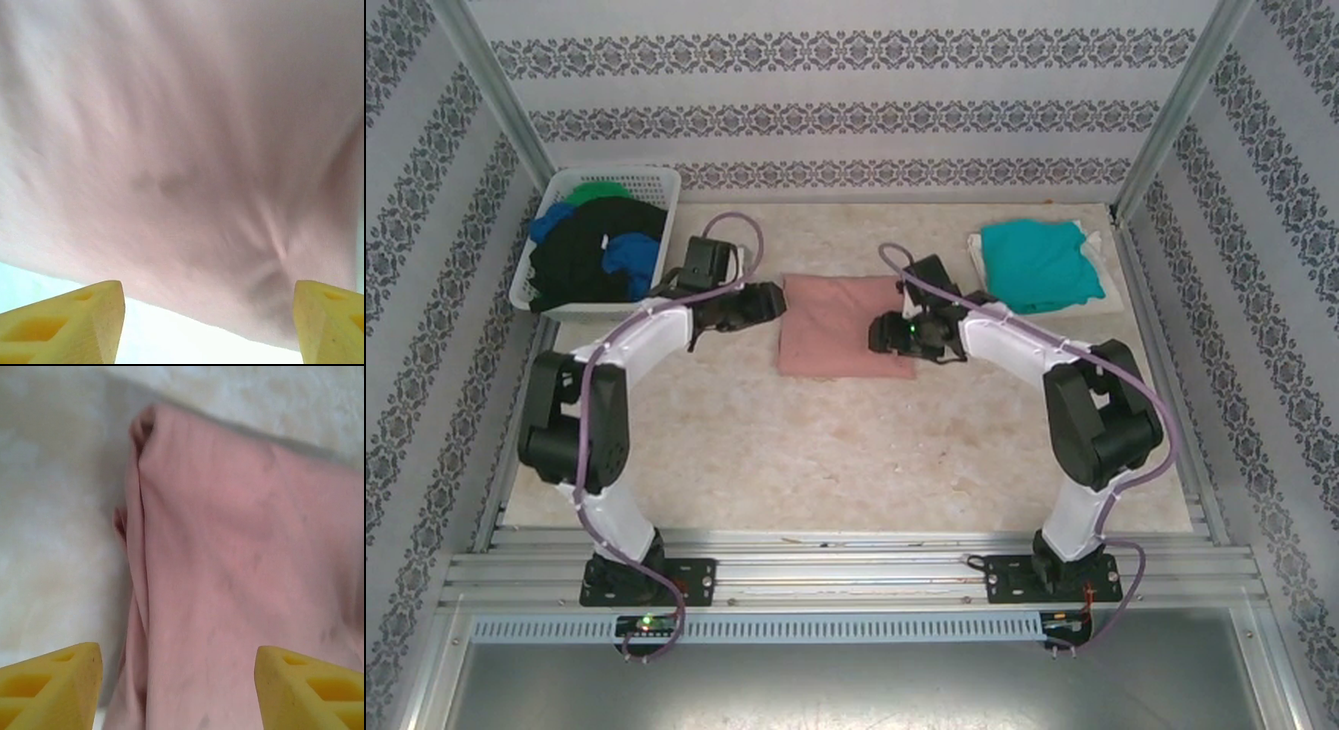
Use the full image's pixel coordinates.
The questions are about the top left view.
Prompt: After a 4.3 cm push forward along its pointing axis, is the end effector still shy of the folded salmon-pink t-shirt located at (175, 130)?
Response: Yes

Prompt: Please state the horizontal and vertical adjustment that aligns the gripper's axis with the folded salmon-pink t-shirt located at (175, 130). (Unit: cm) No need to be exact.
Response: Left by 2 cm / up by 2 cm

